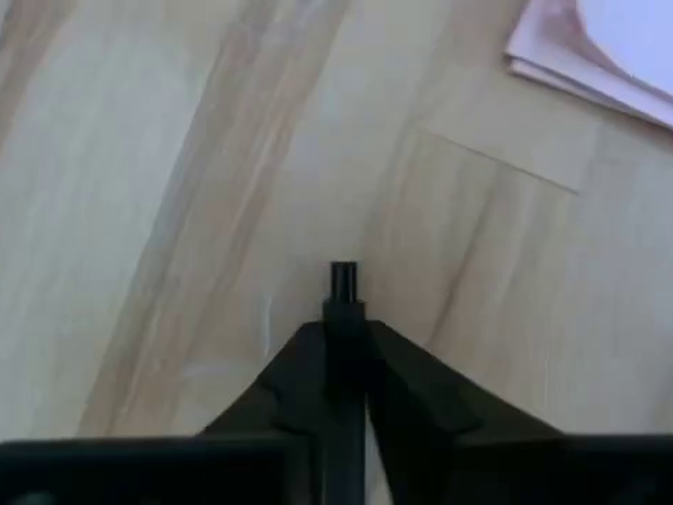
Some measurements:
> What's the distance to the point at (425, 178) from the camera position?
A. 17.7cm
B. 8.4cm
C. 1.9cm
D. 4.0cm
B. 8.4cm
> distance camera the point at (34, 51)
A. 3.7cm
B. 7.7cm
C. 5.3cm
B. 7.7cm
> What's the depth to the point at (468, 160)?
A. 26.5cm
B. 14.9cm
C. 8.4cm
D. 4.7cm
C. 8.4cm
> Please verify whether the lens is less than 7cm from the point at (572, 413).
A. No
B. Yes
A. No
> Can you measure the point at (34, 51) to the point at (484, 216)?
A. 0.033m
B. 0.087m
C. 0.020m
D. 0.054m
B. 0.087m
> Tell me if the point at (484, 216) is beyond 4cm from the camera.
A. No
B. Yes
B. Yes
